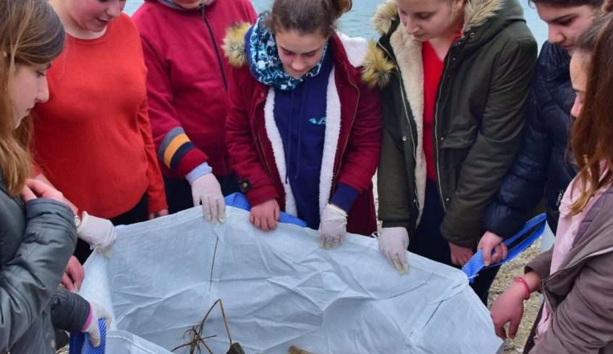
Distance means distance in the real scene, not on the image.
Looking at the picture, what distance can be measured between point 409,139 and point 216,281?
70cm

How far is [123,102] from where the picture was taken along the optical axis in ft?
5.45

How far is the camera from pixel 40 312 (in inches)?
39.6

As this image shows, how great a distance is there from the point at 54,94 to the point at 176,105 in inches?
21.7

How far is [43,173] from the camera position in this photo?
5.19 ft

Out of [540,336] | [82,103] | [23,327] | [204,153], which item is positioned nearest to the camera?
[23,327]

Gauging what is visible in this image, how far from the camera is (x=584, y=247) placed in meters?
1.08

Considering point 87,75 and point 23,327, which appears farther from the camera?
point 87,75

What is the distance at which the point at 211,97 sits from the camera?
2.01 m

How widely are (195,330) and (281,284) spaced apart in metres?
0.31

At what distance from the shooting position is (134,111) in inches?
68.1

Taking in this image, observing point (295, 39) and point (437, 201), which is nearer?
point (295, 39)

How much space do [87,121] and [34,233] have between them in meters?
0.64

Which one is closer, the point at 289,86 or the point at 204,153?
the point at 289,86

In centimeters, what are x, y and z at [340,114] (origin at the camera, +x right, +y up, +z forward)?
(9, 17, 170)

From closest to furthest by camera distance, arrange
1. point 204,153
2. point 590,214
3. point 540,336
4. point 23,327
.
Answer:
point 23,327
point 590,214
point 540,336
point 204,153

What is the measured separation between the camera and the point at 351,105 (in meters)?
1.71

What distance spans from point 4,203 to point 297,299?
40.2 inches

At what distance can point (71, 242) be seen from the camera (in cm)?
105

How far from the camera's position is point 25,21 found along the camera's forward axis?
3.20 ft

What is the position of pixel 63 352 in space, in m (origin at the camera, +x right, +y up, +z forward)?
(-0.90, -0.65, 2.22)

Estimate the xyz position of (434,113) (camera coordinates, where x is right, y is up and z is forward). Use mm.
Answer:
(335, 165, 1644)

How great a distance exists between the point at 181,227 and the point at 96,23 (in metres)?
0.58
